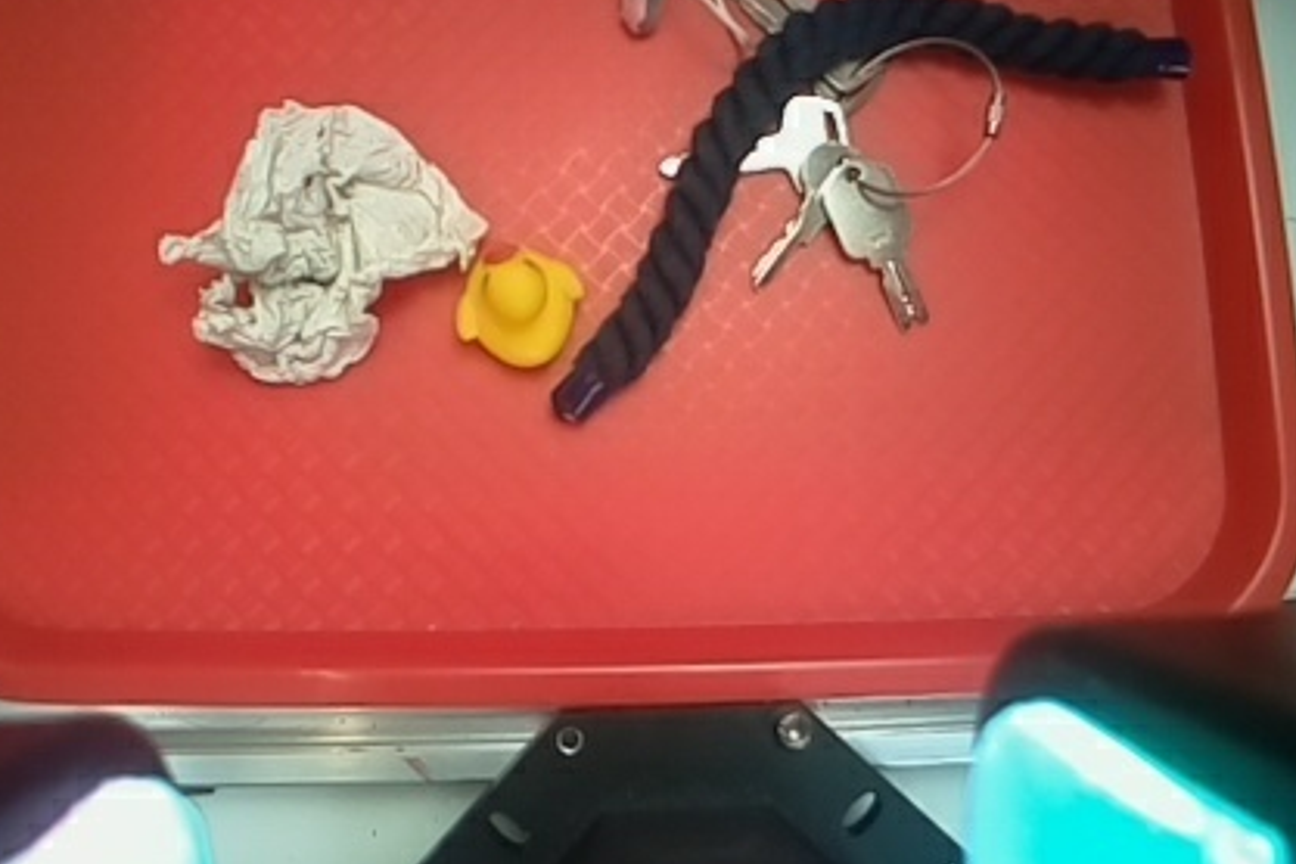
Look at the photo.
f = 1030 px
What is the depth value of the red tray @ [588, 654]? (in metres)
around 0.274 m
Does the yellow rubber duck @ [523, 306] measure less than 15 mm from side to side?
no
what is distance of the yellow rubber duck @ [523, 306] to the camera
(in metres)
around 0.278 m
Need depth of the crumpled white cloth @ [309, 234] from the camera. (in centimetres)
around 27.6 cm
